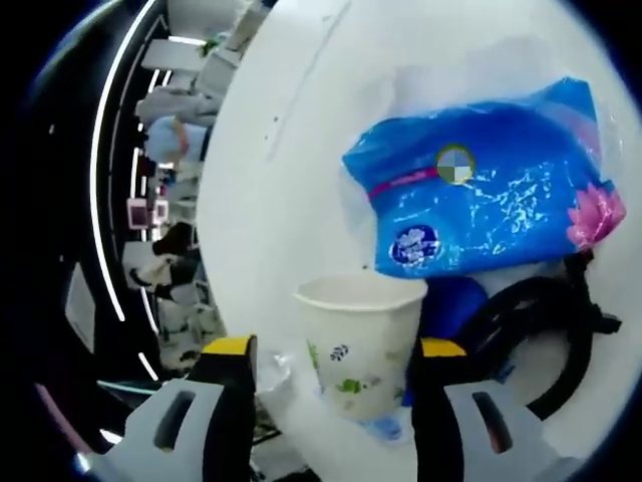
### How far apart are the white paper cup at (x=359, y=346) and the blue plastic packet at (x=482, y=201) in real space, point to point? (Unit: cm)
I'd say 8.0 cm.

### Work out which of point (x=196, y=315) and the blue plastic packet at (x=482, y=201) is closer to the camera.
Going with the blue plastic packet at (x=482, y=201).

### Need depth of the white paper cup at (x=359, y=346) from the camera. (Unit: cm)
7.9 cm.

